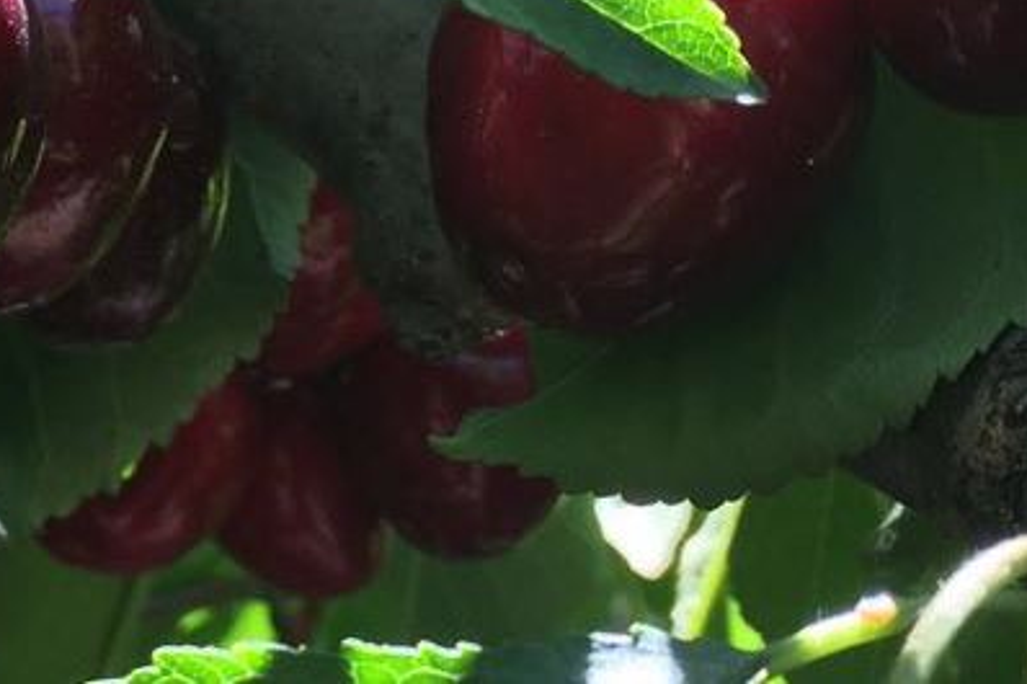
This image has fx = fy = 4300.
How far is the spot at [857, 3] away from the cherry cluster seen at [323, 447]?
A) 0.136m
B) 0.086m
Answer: A)
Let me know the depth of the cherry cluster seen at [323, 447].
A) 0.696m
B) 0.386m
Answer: B)
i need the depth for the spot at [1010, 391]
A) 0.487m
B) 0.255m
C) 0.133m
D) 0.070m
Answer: B)
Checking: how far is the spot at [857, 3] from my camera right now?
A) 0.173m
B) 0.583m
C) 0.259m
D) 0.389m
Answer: C)
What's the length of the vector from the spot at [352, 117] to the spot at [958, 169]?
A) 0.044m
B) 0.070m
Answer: A)
